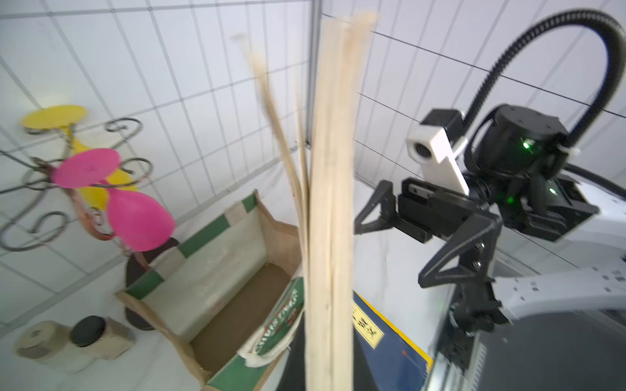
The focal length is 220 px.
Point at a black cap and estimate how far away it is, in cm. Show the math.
Pixel: (88, 330)
Edges: (79, 321), (97, 339)
Apparent span = sqrt((97 - 79)^2 + (339 - 321)^2) = 25 px
Real span ≈ 4.1 cm
Distance from the camera = focal length * real span / apparent span = 220 * 4.1 / 25 = 36.1 cm
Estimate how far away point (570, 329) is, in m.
0.566
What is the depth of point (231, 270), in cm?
48.4
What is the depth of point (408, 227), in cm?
28.5
